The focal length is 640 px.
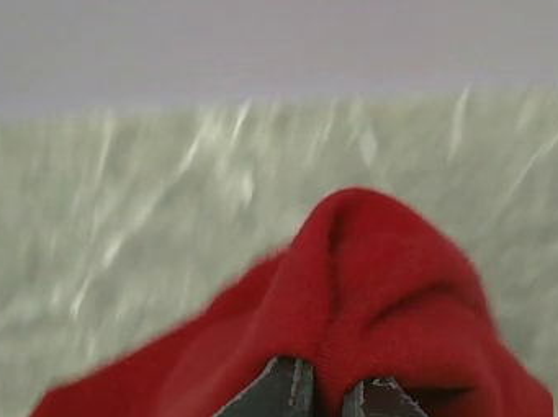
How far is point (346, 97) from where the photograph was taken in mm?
529

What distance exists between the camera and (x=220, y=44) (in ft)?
1.560

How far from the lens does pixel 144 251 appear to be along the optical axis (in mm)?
474

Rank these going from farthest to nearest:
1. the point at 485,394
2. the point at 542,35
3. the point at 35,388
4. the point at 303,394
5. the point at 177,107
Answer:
the point at 177,107 → the point at 542,35 → the point at 35,388 → the point at 485,394 → the point at 303,394

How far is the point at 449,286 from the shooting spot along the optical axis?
0.147m

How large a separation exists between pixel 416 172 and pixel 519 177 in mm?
83

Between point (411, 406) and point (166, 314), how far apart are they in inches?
14.76

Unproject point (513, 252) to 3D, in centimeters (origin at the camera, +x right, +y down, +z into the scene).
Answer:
(17.5, 3.3, 46.2)

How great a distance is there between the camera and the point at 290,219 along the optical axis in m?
0.481

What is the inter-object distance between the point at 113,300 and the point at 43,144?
14.1cm

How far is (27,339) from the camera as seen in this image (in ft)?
1.471

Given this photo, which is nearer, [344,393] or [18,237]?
[344,393]

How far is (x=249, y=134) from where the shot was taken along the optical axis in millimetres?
515

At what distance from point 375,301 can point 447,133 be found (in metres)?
0.410

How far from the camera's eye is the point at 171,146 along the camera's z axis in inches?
20.23

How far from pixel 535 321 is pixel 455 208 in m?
0.104

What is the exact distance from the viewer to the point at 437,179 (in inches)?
19.39

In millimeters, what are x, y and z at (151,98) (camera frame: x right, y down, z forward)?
(-97, -84, 523)

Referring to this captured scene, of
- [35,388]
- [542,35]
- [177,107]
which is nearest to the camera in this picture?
[35,388]

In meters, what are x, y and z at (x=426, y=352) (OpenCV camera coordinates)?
(0.028, 0.027, 0.116)

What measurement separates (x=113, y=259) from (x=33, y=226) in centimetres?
6.4

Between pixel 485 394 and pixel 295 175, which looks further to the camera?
pixel 295 175

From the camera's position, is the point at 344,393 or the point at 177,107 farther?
the point at 177,107
